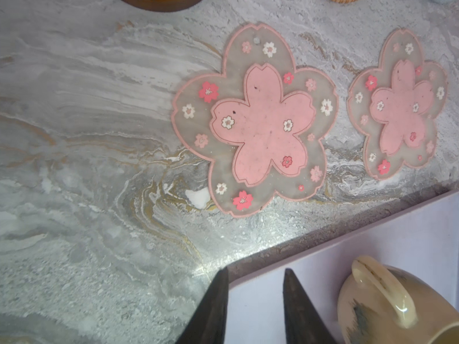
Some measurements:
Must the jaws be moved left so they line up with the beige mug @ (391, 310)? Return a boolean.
false
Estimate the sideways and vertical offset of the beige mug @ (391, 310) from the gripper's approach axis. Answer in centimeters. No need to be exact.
right: 12 cm, then down: 9 cm
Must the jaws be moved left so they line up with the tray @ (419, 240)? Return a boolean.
false
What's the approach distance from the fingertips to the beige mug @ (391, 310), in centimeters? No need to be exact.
3 cm
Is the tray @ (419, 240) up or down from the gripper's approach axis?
down
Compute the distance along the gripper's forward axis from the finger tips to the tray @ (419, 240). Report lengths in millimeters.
135 mm
